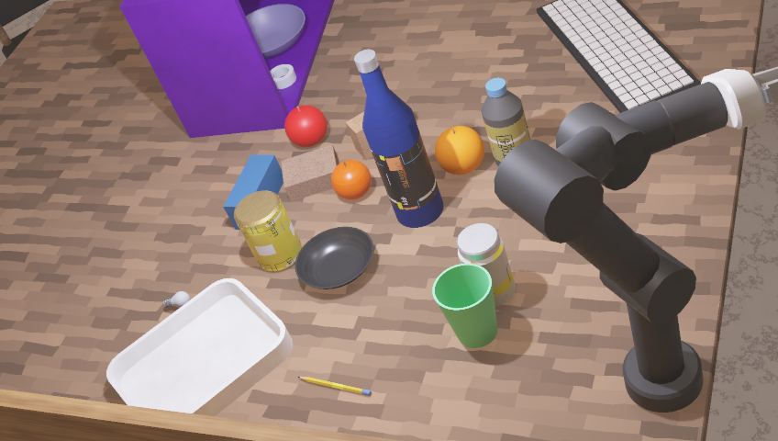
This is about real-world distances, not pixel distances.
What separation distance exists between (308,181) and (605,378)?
61.4cm

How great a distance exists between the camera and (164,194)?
1.85 meters

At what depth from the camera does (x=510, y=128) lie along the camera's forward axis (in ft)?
5.25

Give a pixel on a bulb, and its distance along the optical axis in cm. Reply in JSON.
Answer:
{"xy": [177, 299], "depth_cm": 162.6}

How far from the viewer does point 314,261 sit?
1623mm

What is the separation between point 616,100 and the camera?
1.68m

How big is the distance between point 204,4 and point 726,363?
144.4 centimetres

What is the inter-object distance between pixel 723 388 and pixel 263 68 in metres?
1.29

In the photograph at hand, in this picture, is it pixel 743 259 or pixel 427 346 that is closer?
pixel 427 346

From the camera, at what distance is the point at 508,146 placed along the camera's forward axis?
5.325 feet

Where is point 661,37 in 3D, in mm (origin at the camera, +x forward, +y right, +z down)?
(1783, 457, -306)

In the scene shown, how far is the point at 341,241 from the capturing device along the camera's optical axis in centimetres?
163.3

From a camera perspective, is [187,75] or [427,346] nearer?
[427,346]

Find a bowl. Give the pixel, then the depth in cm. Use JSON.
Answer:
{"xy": [334, 257], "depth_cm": 162.3}

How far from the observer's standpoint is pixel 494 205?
1.61m

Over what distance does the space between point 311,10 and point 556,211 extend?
1.25 meters

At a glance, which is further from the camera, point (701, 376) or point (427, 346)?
point (427, 346)

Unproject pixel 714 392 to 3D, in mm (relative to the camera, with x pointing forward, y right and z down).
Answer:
(2379, 727, 384)

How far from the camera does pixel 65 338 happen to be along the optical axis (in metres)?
1.67
